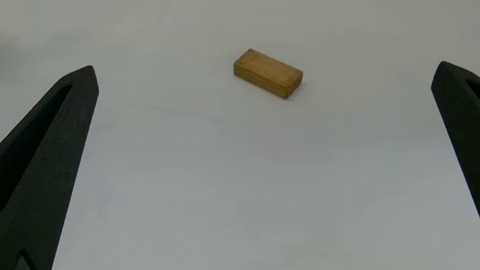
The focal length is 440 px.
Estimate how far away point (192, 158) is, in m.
0.348
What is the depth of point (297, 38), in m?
0.465
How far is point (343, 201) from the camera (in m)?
0.319
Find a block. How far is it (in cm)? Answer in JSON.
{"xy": [263, 71], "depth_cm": 40.1}
